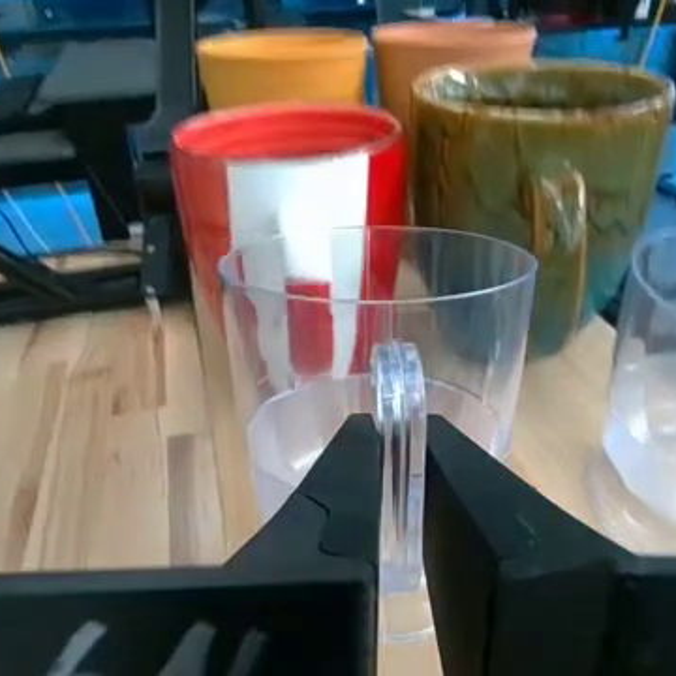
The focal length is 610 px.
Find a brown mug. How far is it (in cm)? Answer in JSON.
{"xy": [539, 134], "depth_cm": 20.2}
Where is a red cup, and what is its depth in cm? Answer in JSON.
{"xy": [288, 169], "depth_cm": 19.1}
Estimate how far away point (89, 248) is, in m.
0.766
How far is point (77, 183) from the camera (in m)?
1.011
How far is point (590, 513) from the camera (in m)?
0.201
